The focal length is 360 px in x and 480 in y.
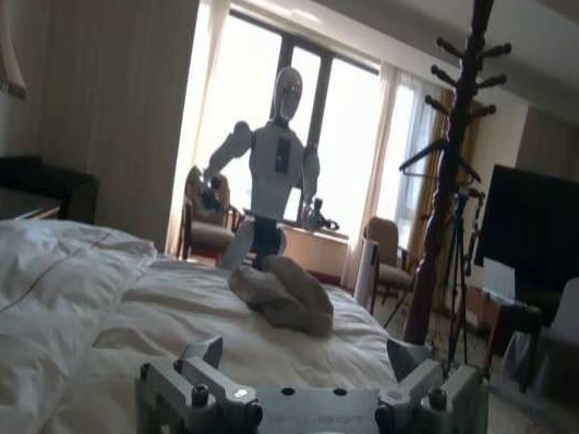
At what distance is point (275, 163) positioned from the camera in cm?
190.7

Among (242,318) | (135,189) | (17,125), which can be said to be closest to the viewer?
(242,318)

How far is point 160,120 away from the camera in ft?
10.717

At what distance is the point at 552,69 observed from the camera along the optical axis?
394.7 cm

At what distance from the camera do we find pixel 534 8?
3.084 meters

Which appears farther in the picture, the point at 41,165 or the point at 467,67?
the point at 41,165

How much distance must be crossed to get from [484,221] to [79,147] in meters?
4.352

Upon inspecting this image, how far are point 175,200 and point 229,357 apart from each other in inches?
112.24

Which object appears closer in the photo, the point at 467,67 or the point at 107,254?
the point at 107,254

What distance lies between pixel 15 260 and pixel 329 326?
3.212ft

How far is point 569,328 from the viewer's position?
362.2cm

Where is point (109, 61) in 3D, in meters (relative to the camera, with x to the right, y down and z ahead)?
(-1.577, -1.021, 3.113)

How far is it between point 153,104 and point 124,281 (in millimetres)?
2417

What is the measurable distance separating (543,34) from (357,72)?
7.199ft

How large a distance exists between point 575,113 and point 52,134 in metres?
5.761

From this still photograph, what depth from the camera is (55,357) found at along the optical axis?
67.6cm

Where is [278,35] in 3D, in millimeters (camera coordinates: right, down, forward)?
(-142, -1774, 4660)

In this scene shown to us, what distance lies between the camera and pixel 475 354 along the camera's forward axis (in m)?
3.746

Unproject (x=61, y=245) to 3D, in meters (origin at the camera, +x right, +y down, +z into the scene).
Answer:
(-0.744, 0.071, 1.145)

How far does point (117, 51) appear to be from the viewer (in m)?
3.128

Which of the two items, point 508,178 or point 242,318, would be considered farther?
point 508,178

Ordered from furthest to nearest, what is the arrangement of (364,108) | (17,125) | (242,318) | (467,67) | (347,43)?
(364,108), (347,43), (17,125), (467,67), (242,318)

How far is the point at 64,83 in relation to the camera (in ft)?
9.848
